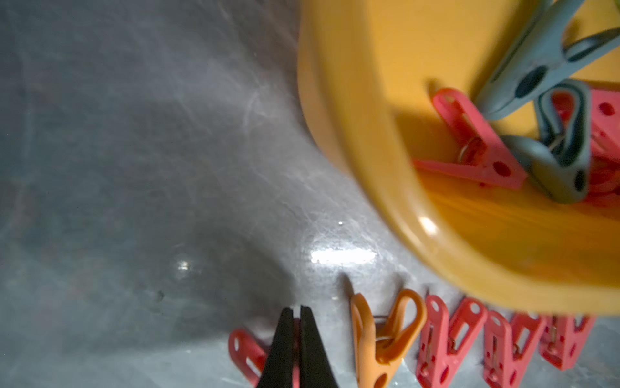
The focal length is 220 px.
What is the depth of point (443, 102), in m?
0.090
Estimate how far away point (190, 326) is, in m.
0.097
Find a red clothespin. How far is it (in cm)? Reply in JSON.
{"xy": [440, 357], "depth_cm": 11.4}
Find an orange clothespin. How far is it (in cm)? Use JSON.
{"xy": [382, 348], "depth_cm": 10.9}
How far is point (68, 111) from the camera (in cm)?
7.3
